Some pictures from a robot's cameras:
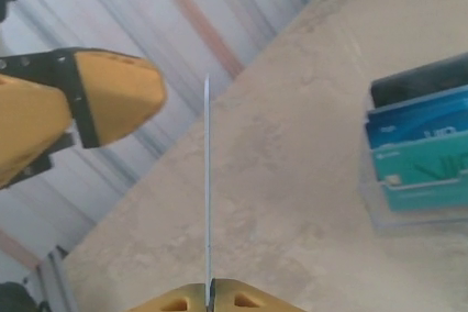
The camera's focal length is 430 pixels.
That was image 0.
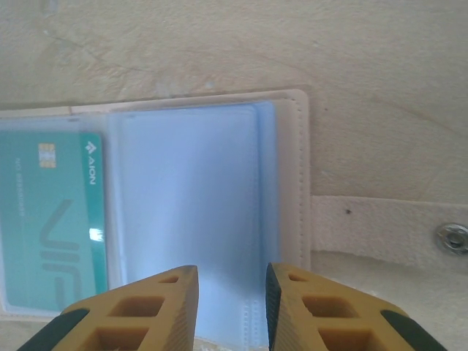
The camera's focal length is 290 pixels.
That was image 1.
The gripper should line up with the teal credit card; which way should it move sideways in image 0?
Right.
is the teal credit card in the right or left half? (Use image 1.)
Left.
